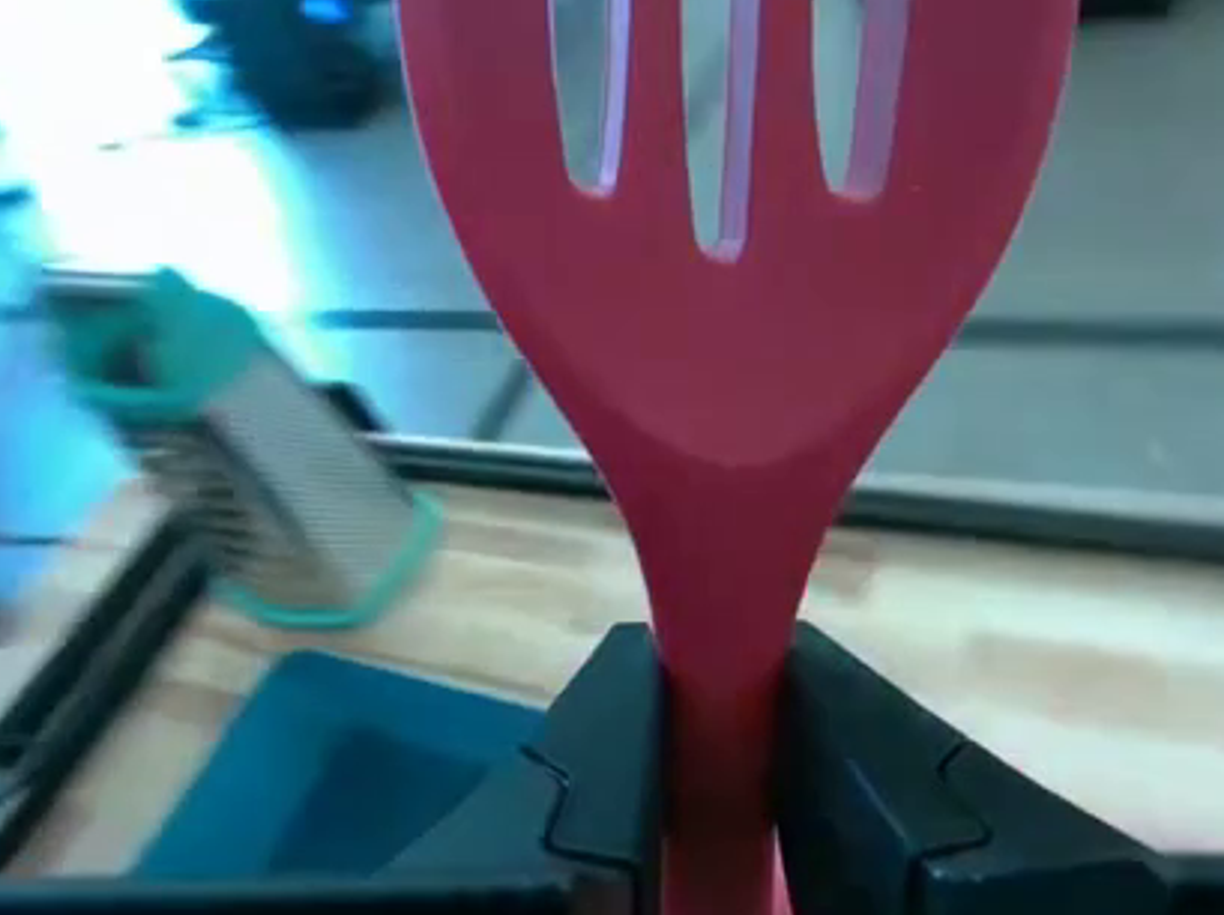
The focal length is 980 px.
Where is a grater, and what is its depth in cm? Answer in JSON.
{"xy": [312, 524], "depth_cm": 58.4}
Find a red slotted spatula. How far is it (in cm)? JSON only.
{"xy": [731, 363], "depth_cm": 8.9}
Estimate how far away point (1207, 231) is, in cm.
185.1
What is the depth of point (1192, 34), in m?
2.293
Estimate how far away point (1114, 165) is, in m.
2.066
